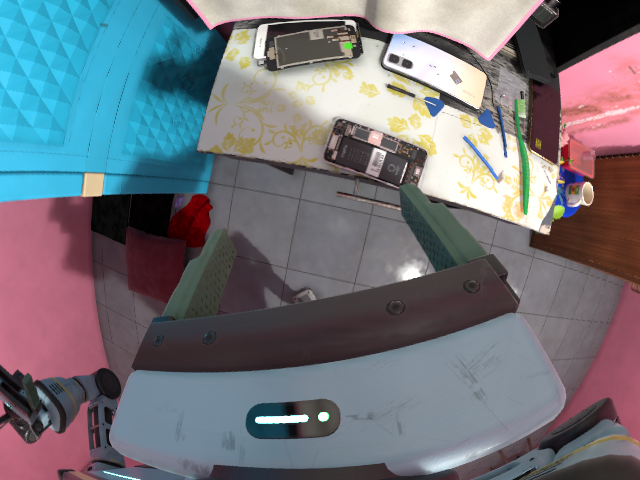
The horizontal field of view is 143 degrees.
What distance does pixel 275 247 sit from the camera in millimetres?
1091

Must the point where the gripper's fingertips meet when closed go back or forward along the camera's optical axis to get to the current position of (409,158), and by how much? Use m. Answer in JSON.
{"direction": "forward", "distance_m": 0.174}

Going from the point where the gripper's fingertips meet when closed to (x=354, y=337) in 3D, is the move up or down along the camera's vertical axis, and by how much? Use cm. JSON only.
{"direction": "down", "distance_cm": 3.4}

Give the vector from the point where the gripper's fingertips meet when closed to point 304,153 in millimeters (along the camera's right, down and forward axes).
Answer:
(-17, -108, 189)

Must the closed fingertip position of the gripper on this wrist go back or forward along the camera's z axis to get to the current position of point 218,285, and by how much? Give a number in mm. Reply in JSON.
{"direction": "back", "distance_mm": 24}

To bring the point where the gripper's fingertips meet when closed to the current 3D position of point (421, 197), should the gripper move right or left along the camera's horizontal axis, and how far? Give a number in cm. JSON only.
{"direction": "right", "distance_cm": 5.7}

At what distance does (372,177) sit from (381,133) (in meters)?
0.06

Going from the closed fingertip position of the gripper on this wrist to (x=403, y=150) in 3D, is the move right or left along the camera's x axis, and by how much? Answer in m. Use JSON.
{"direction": "right", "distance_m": 0.119}

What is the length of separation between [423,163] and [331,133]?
13.4cm

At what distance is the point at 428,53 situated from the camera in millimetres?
290

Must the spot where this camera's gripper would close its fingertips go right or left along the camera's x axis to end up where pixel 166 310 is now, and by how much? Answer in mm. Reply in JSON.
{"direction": "left", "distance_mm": 64}

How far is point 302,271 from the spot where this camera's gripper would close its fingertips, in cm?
96.0

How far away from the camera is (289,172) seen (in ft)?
3.13

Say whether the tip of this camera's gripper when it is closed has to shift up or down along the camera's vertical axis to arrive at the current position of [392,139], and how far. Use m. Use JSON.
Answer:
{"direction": "up", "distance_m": 0.126}

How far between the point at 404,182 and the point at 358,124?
10.1 centimetres

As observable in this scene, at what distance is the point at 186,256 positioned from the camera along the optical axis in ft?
3.73

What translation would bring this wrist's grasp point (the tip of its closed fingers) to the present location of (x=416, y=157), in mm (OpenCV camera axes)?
(137, -102, 172)

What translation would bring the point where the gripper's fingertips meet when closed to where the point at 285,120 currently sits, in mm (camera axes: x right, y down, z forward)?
(-44, -158, 183)

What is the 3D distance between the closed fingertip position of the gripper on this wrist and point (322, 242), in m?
0.92

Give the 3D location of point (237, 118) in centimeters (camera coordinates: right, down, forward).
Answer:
(-12.3, -18.1, 34.0)
